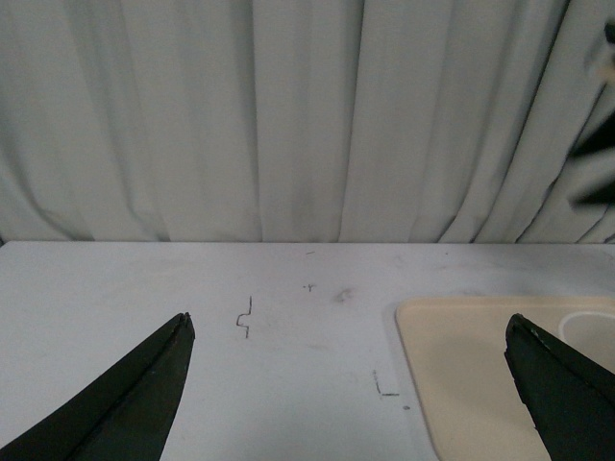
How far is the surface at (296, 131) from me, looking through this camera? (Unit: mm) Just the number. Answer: 483
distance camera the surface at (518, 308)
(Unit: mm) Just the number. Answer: 485
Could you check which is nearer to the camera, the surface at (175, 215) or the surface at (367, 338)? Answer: surface at (367, 338)
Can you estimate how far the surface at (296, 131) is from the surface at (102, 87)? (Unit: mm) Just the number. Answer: 237
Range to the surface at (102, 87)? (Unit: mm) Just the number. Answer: 454
